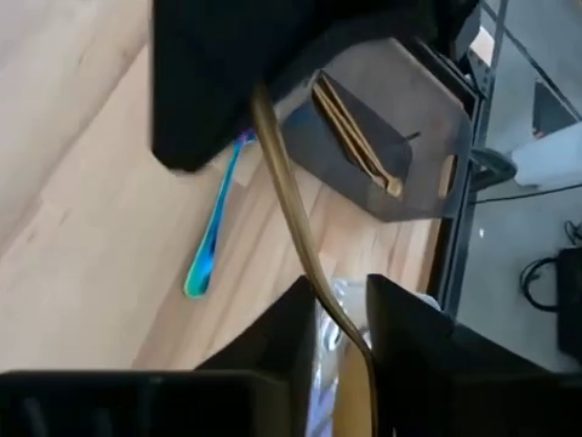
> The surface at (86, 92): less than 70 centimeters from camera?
Yep.
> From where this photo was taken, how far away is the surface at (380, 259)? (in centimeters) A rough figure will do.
44
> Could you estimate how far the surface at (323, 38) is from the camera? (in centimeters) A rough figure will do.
9
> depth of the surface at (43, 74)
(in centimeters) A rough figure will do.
30
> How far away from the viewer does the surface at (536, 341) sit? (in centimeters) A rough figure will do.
203
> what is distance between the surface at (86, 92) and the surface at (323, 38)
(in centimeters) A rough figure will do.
29
